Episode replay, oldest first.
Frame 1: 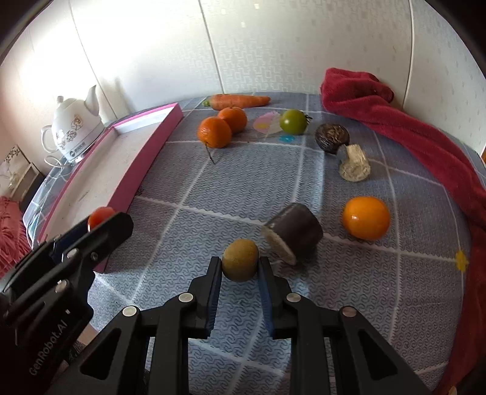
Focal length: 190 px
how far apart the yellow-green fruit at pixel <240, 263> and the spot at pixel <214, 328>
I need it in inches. 2.1
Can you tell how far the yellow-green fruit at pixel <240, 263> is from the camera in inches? 4.3
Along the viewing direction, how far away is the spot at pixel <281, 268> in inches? 5.0
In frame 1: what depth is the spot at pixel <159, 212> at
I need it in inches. 7.1
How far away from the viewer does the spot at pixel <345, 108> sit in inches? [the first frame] 7.8
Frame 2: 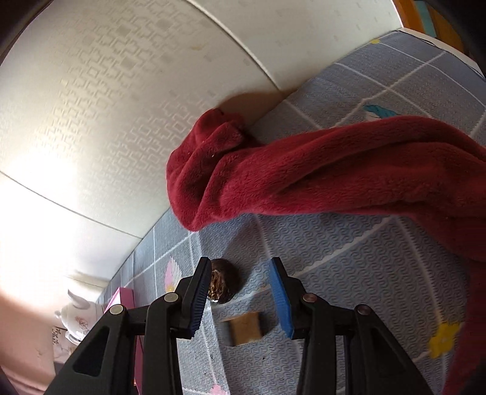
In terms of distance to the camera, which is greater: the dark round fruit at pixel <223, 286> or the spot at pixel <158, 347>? dark round fruit at pixel <223, 286>
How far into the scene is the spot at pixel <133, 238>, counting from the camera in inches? 15.2
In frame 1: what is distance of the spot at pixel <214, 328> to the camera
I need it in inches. 4.3
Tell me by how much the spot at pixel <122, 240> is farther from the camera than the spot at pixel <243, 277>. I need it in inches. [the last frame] 8.1
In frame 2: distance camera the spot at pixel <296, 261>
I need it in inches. 5.7
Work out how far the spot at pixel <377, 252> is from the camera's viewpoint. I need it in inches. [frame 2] 4.1
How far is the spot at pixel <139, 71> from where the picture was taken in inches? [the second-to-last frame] 12.5
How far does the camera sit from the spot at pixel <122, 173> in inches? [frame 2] 10.2
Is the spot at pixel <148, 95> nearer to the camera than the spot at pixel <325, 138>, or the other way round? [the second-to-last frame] spot at pixel <325, 138>
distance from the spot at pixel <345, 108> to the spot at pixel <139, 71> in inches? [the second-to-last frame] 18.2
